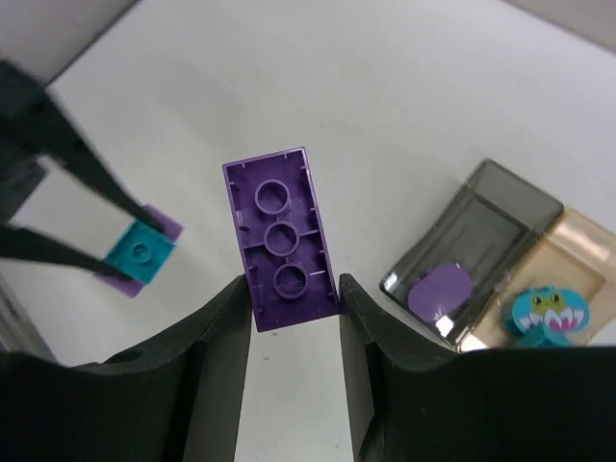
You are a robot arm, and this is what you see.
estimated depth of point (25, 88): 0.162 m
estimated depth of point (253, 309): 0.140 m
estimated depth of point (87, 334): 0.446 m
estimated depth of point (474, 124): 0.428 m
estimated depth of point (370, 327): 0.090 m
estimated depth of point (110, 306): 0.450 m
